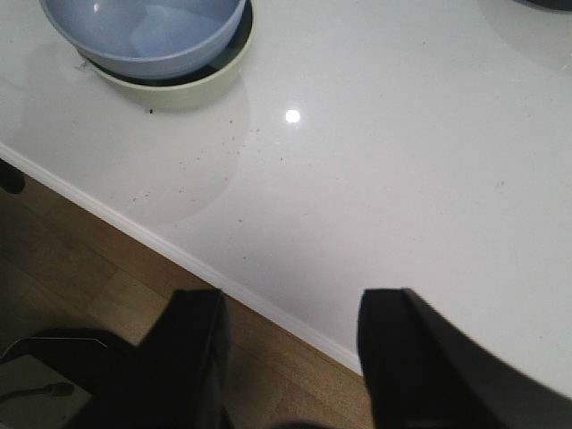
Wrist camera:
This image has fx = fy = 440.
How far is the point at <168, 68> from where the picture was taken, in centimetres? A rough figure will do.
29 cm
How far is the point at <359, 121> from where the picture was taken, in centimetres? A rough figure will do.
37 cm
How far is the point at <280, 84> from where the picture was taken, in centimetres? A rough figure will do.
38 cm
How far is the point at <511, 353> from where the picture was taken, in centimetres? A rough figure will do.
30 cm
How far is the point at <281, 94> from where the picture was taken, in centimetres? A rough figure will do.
38 cm
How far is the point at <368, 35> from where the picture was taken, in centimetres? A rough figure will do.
41 cm
